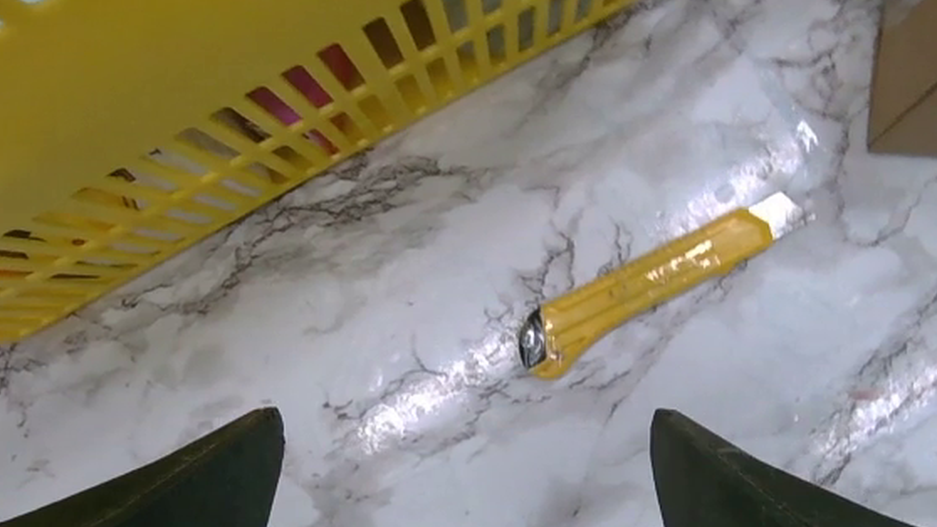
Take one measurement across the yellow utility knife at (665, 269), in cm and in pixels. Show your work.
Actual size ≈ 14.5 cm
Edge pixels: (522, 358), (785, 196)
Size in the image = √((785 − 522)² + (358 − 196)²) = 309 px
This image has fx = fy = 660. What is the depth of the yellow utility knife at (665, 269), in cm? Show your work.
Depth = focal length × actual size ÷ size in the image = 660 × 14.5 ÷ 309 = 31.0 cm
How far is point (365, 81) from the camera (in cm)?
26.7
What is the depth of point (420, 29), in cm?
25.3
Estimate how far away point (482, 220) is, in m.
0.33
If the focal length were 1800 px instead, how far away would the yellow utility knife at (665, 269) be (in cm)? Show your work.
Depth = focal length × actual size ÷ size in the image = 1800 × 14.5 ÷ 309 = 84.5 cm
